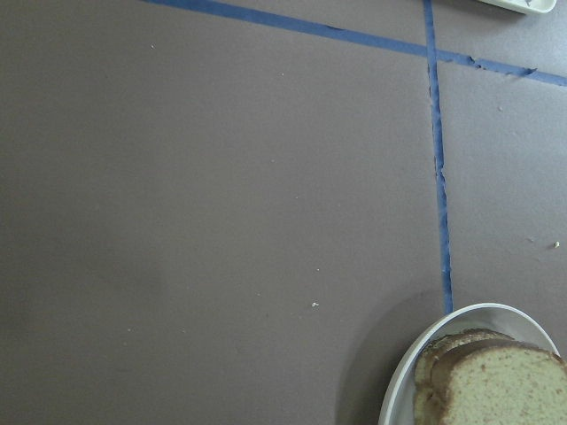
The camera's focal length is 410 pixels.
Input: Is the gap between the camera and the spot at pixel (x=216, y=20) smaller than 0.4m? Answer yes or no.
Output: Yes
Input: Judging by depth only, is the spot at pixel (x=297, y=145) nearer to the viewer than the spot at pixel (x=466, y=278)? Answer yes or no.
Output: Yes
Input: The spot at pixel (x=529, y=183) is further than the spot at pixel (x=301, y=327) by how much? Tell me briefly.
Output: Roughly 0.108m.
